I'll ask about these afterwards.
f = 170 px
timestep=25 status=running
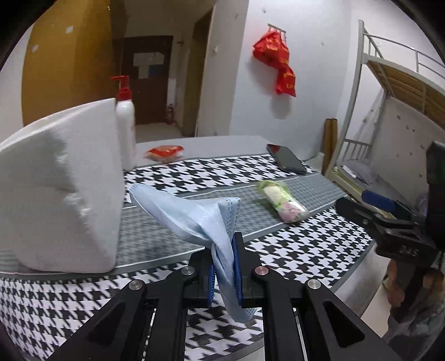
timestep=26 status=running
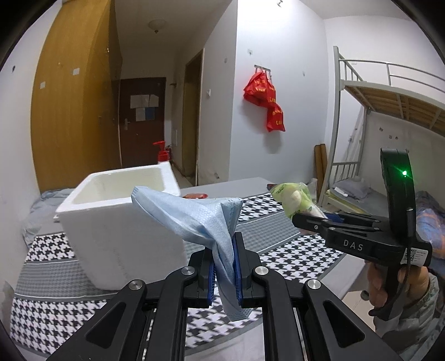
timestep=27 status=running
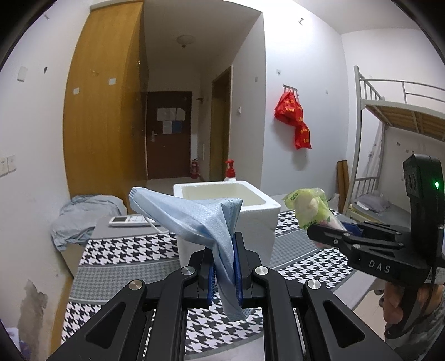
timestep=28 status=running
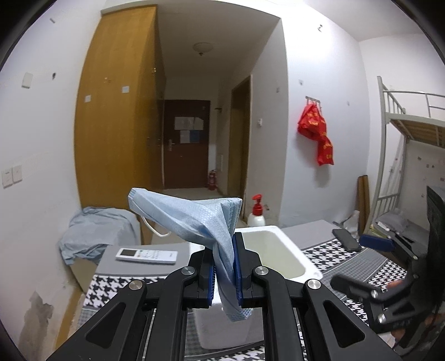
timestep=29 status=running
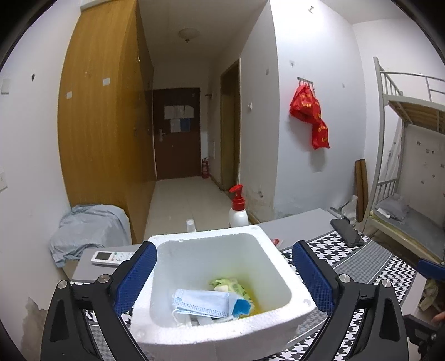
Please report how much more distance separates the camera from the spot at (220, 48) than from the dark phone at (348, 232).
170.2 centimetres more distance.
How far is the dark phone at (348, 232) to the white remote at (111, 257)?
They're about 74.7 centimetres apart.
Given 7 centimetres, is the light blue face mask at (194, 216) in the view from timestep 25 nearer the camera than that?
No.
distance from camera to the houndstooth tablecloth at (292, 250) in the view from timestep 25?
It's about 21.2 centimetres away.
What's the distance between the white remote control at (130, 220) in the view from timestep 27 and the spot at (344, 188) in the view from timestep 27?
Around 262.3 centimetres, point to point.
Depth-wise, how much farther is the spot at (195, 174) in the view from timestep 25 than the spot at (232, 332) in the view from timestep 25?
21.6 centimetres, approximately.
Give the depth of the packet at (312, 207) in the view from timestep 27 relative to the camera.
Its depth is about 17.1 centimetres.
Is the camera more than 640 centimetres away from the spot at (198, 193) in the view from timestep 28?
No.
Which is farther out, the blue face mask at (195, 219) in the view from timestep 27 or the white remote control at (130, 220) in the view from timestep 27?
That's the white remote control.
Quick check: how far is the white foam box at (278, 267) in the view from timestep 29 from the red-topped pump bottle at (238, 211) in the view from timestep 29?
About 18.5 centimetres, straight-line.
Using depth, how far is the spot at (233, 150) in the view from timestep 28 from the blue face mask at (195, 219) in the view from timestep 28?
My estimate is 287.1 centimetres.
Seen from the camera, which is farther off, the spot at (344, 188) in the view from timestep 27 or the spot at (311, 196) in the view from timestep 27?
The spot at (344, 188) in the view from timestep 27 is more distant.
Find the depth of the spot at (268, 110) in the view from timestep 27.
It's 143.0 centimetres away.
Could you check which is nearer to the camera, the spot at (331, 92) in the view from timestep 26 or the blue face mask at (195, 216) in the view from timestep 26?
the blue face mask at (195, 216) in the view from timestep 26
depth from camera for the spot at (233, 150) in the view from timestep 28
That's 285.8 centimetres.
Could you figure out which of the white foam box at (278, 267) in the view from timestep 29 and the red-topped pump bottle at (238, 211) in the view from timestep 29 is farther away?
The red-topped pump bottle is the farther one.
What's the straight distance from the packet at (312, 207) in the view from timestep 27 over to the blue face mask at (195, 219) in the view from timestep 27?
Around 13.9 centimetres.
